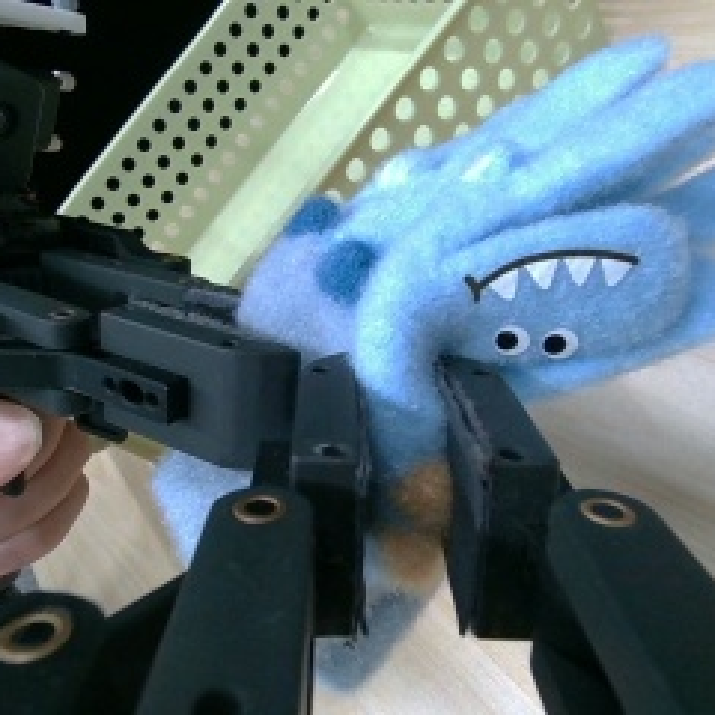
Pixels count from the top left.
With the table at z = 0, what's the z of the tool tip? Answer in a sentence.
I'd estimate 12.5 centimeters.

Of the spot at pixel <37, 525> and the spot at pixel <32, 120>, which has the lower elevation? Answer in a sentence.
The spot at pixel <37, 525> is lower.

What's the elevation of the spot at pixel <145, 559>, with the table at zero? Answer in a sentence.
Its height is 0.0 centimeters.

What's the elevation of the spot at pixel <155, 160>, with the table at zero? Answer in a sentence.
Its height is 6.1 centimeters.

